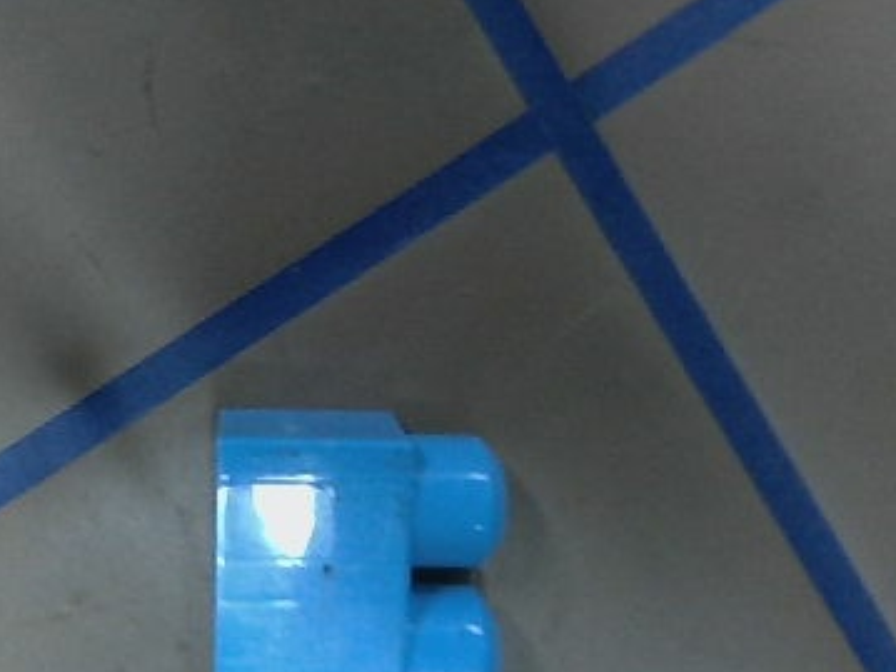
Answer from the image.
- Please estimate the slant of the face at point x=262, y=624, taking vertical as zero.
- 87°
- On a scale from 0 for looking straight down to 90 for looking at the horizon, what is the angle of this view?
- 11°
